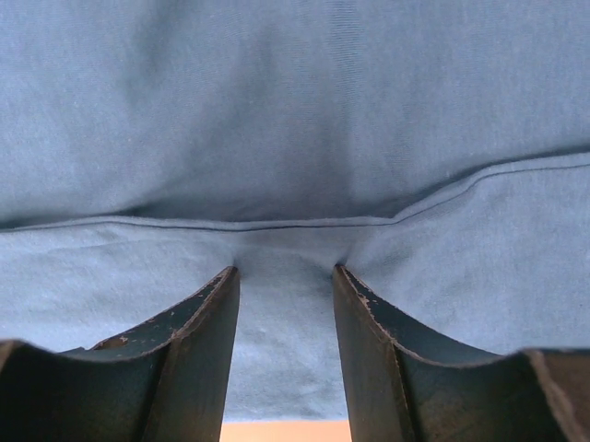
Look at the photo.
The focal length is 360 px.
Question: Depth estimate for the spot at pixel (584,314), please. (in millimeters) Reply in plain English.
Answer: The spot at pixel (584,314) sits about 146mm away.

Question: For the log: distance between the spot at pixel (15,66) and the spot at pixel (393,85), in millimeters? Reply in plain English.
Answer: That's roughly 128mm.

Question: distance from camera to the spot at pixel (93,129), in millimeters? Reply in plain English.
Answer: 129mm or so.

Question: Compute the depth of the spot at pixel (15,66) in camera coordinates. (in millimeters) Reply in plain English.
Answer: It's about 122mm away.

